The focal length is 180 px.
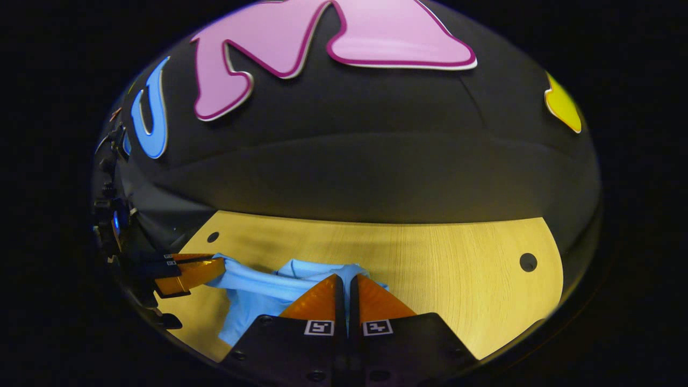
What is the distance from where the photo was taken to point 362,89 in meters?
0.149

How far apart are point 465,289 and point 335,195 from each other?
30.3cm

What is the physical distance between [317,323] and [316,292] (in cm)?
4.3

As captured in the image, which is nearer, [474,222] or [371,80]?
[371,80]

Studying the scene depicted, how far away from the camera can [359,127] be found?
0.192 m

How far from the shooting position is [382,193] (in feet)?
0.929

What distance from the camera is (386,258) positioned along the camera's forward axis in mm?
295

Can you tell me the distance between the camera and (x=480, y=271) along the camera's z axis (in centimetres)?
20.7

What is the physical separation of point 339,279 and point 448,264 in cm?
23.2

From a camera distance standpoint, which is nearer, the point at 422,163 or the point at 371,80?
the point at 371,80

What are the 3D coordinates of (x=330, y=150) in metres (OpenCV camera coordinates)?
(-0.020, -0.074, 0.229)

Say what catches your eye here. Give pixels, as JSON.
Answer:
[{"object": "shirt", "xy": [252, 293]}]

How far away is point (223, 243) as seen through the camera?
0.396 m

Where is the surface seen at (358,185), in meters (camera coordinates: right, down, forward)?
(0.022, -0.022, 0.279)

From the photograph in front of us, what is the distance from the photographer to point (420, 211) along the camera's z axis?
30.2 cm

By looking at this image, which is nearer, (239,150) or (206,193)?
(239,150)

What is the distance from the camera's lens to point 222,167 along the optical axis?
29.8 centimetres

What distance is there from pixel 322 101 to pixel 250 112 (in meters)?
0.106
